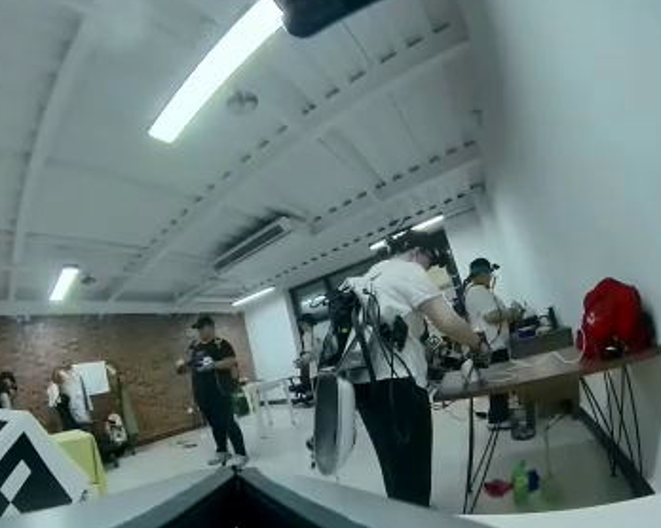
1. Which is nearer in depth, the point at (268, 373) or the point at (105, 344)?
point at (105, 344)
2. Which is nearer in depth, the point at (158, 439) or the point at (251, 365)?
point at (158, 439)
3. Report the depth value at the point at (206, 285). Give it in m.
4.47
4. Camera distance of the point at (473, 211) (m)?
4.66
5. Find the depth of the point at (196, 289). Give it in m.
4.51
6. Roughly how far is the point at (473, 211) from the point at (206, 285) in the actual scene (m)?
4.46
